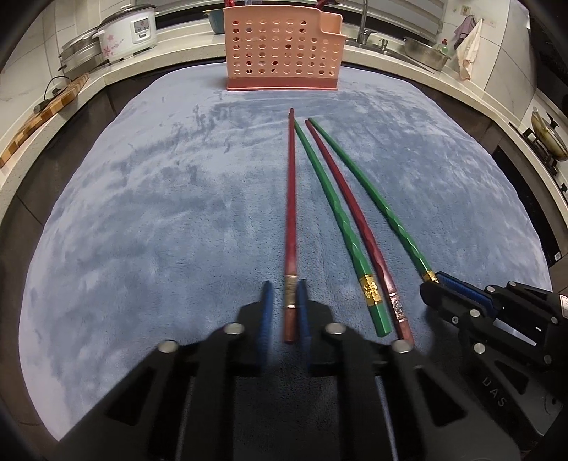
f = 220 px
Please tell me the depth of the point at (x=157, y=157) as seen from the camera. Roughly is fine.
around 184 millimeters
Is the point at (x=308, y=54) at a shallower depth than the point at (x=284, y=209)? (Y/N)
N
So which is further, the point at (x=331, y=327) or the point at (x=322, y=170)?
the point at (x=322, y=170)
